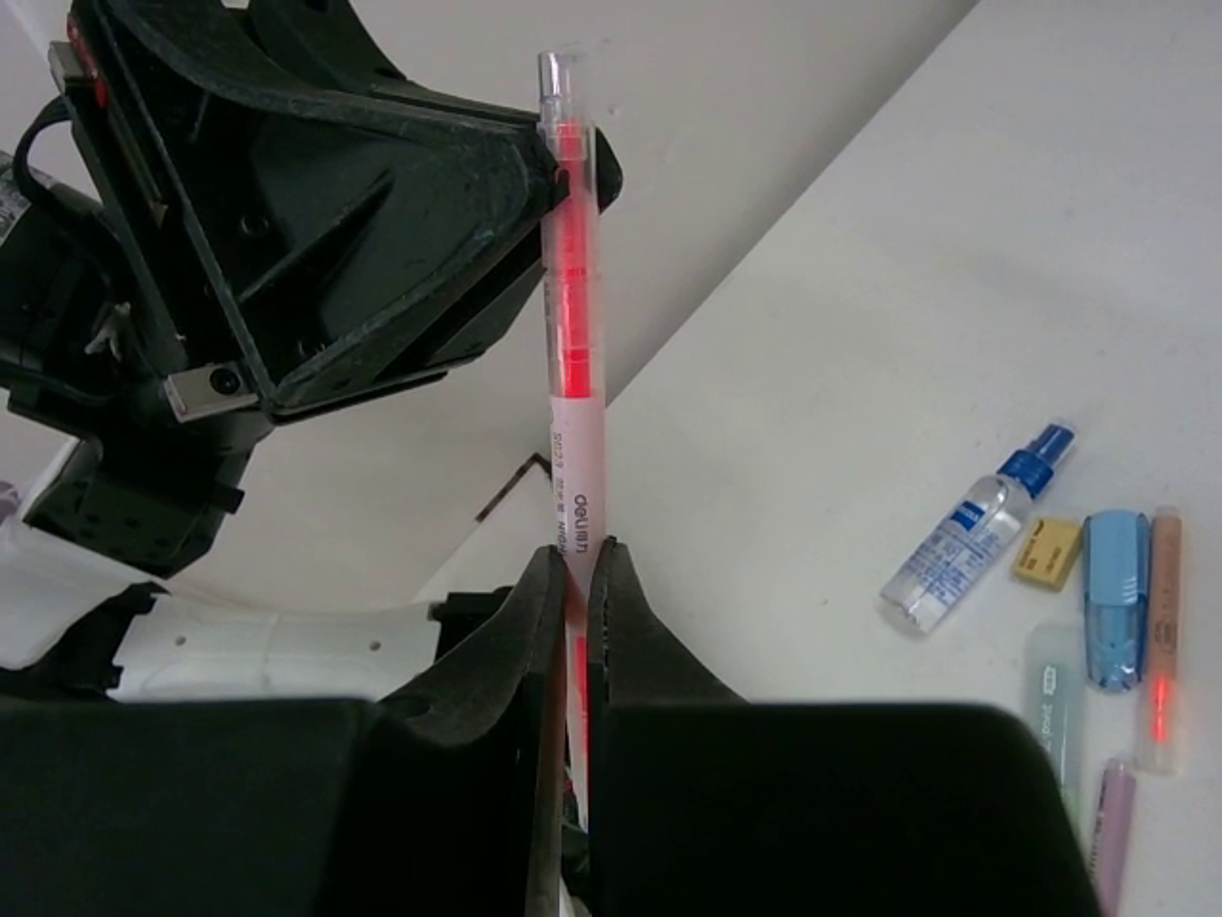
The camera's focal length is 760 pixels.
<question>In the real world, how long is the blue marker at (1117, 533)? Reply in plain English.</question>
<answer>The overall length of the blue marker at (1117, 533) works out to 84 millimetres.</answer>
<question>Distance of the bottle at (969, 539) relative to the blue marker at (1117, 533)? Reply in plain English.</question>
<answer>The distance from the blue marker at (1117, 533) to the bottle at (969, 539) is 64 millimetres.</answer>
